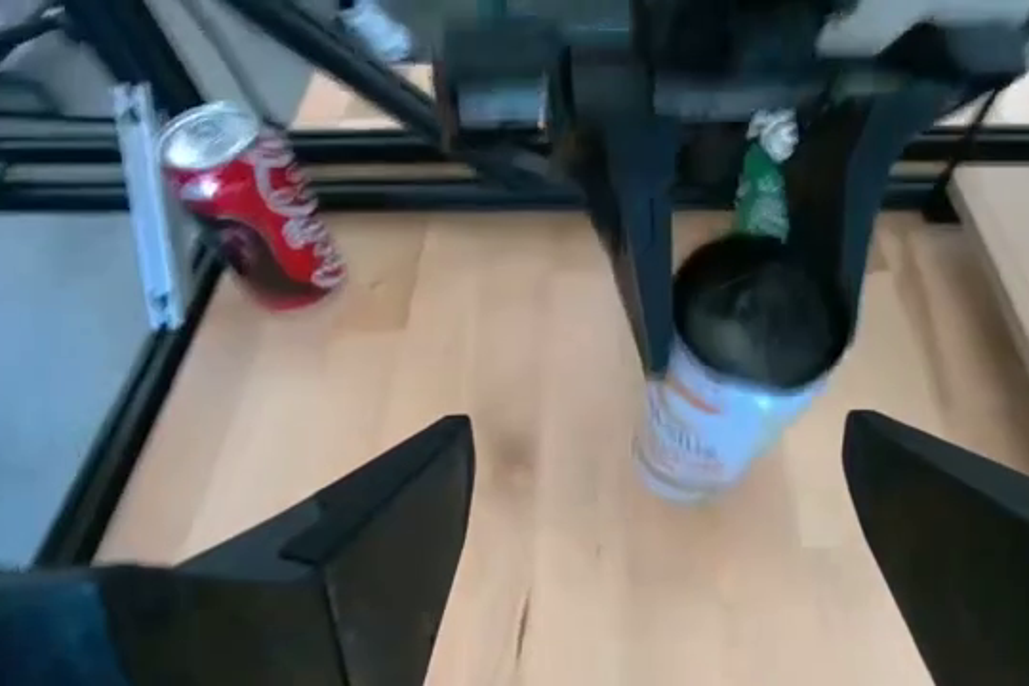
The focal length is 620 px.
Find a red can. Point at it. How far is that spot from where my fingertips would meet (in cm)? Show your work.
Where the fingertips would meet: pixel (657, 447), depth ~ 10.9 cm
Red can: pixel (237, 178), depth ~ 33.1 cm
Forward = object depth - fingertip depth = 33.1 - 10.9 = 22.2 cm
Right of the fingertips ~ -20.5 cm
Down from the fingertips ~ -10.7 cm
Total distance = sqrt(forward**2 + right**2 + down**2) = sqrt(22.2**2 + (-20.5)**2 + (-10.7)**2) = 32.1 cm
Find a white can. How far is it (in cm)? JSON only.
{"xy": [719, 418], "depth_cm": 19.5}
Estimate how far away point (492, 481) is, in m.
0.347
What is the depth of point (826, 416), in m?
0.369
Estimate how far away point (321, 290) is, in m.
0.411
